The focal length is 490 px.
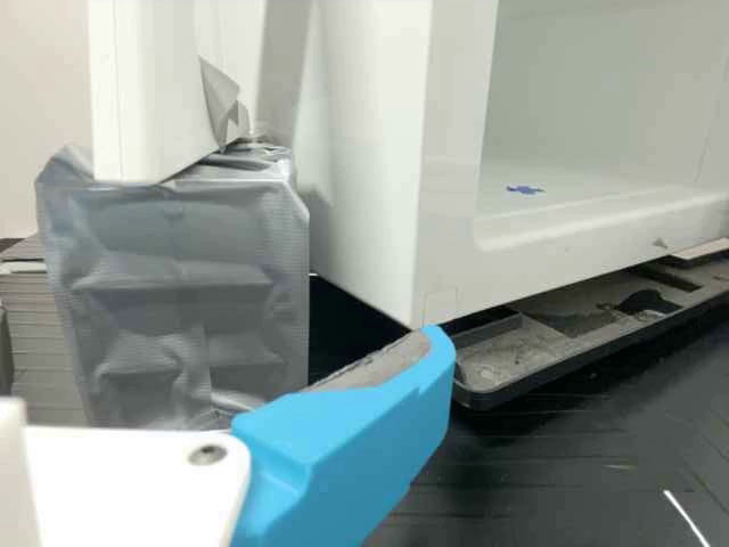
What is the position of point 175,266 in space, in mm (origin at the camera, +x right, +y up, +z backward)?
(-73, 3, -188)

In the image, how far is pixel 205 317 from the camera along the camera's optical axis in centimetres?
19.7

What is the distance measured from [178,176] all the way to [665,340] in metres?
0.274

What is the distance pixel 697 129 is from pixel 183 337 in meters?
0.384

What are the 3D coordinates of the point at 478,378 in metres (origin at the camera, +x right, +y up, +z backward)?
(0.048, -0.046, -0.216)

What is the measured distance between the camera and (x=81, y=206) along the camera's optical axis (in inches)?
6.94

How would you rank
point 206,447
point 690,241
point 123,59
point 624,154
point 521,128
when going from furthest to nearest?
point 521,128 → point 624,154 → point 690,241 → point 123,59 → point 206,447

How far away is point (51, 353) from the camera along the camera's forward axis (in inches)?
10.71

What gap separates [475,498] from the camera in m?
0.183

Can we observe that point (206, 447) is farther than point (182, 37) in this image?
No

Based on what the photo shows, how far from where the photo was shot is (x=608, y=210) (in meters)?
0.296

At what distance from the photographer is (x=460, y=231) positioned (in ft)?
0.701

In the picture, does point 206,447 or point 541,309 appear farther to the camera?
point 541,309

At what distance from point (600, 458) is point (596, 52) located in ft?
1.178

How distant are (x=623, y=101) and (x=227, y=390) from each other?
386 millimetres

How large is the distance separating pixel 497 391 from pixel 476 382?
0.037 ft

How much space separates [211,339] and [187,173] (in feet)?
0.214

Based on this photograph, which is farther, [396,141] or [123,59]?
[396,141]

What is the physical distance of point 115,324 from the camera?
0.635 ft

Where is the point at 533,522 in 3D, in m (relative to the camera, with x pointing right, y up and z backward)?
(0.057, -0.087, -0.174)

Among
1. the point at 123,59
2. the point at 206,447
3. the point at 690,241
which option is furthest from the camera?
the point at 690,241

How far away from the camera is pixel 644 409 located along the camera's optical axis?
233 mm

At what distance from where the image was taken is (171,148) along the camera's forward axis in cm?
17.2
